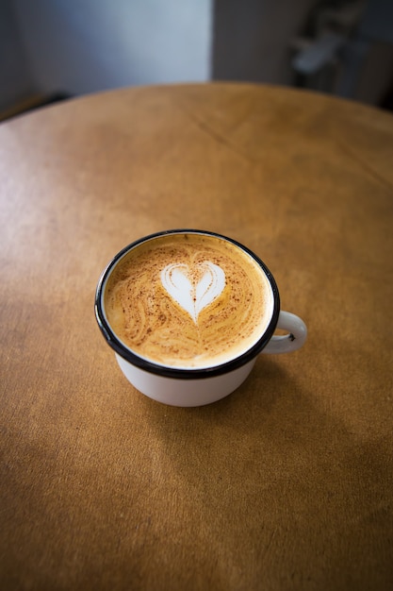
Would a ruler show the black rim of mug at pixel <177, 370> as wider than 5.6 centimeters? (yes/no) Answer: yes
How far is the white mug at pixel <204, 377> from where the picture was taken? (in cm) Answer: About 25.6 centimeters.
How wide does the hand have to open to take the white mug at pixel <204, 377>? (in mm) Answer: That'd be about 98 millimeters.
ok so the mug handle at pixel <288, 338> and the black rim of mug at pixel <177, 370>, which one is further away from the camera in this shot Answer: The mug handle lies farther out.
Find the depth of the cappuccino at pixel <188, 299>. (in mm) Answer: Close to 299 millimeters.
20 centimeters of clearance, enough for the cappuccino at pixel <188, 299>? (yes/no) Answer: yes
